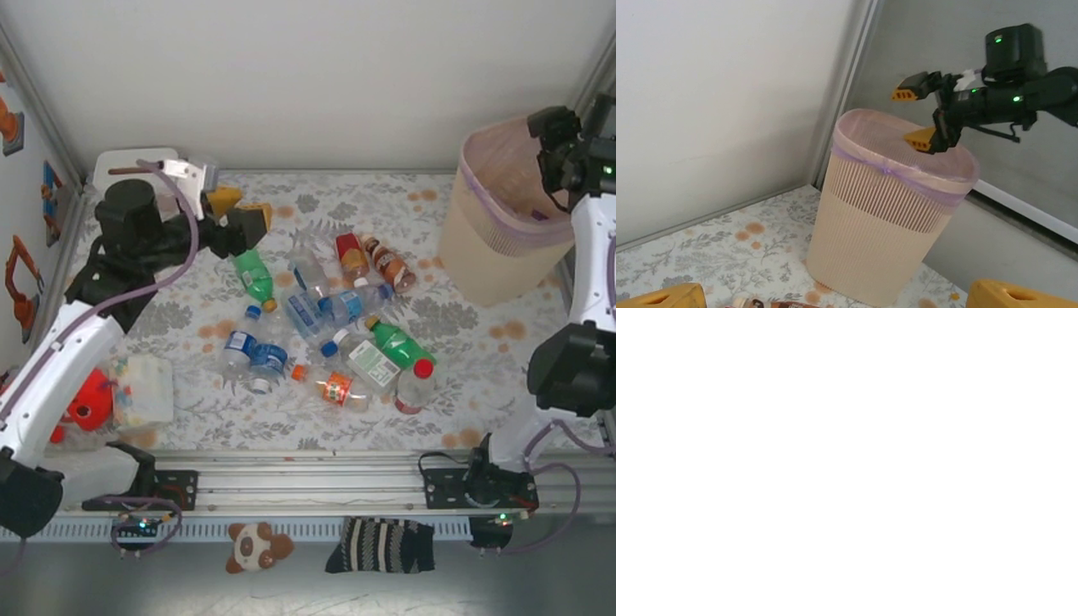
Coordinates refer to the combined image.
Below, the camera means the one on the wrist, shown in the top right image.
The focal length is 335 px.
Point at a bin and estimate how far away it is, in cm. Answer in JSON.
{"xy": [875, 226], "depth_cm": 54.1}
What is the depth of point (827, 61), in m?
0.86
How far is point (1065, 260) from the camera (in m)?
0.73
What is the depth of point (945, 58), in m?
0.78
